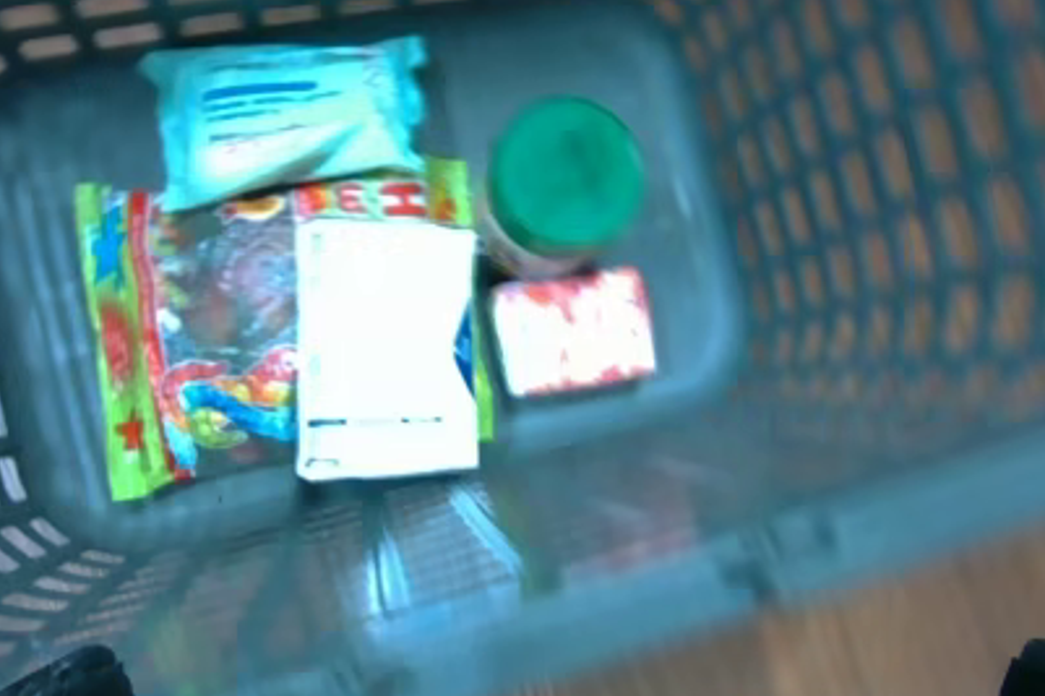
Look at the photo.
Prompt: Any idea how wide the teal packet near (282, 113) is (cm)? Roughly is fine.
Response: 6 cm.

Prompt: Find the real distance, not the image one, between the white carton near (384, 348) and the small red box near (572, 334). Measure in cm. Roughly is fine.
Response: 9 cm.

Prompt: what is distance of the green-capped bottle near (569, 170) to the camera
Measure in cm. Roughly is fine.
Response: 36 cm.

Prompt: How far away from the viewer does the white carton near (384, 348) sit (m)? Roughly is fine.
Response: 0.37 m.

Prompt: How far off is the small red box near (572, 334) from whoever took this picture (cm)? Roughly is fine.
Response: 41 cm.

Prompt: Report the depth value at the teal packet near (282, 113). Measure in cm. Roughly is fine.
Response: 38 cm.

